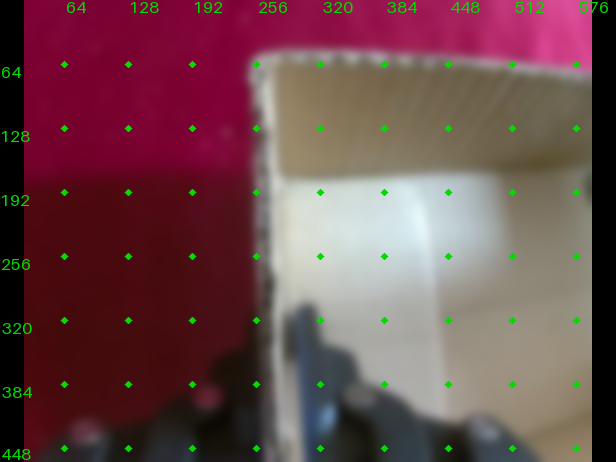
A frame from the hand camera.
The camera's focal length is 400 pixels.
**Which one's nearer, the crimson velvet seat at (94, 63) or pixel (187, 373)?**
pixel (187, 373)

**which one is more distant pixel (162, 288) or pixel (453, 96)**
pixel (162, 288)

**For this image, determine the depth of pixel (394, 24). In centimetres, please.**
17.1

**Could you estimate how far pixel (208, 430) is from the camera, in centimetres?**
7.3

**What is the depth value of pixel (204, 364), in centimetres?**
12.6

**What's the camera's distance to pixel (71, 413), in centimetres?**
11.5

